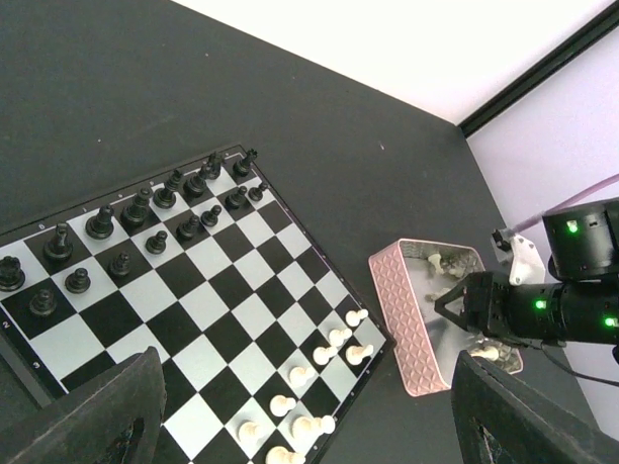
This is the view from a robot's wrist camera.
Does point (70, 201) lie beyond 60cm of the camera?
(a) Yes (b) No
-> b
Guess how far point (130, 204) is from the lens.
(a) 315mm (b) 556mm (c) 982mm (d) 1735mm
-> a
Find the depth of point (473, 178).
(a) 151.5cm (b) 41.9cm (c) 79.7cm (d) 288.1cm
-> c
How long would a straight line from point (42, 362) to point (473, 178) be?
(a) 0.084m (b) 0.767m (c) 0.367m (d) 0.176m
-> b
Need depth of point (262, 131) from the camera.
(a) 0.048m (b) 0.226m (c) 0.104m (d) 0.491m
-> d
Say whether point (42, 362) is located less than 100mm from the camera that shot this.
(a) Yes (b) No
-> b
